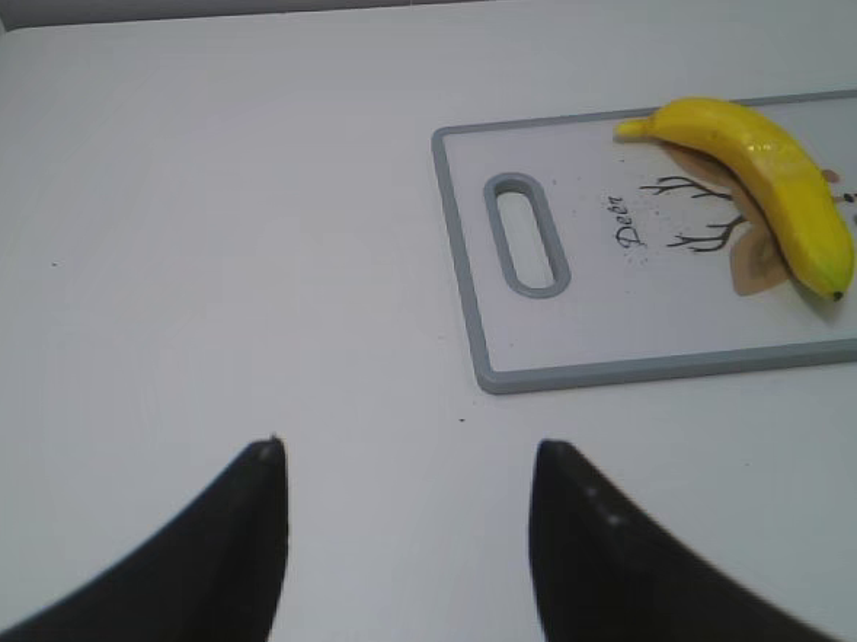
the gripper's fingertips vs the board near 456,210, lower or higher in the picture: lower
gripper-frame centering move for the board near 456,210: 3.6 cm to the right / 3.4 cm down
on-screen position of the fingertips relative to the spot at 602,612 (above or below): above
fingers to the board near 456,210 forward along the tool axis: 36.5 cm
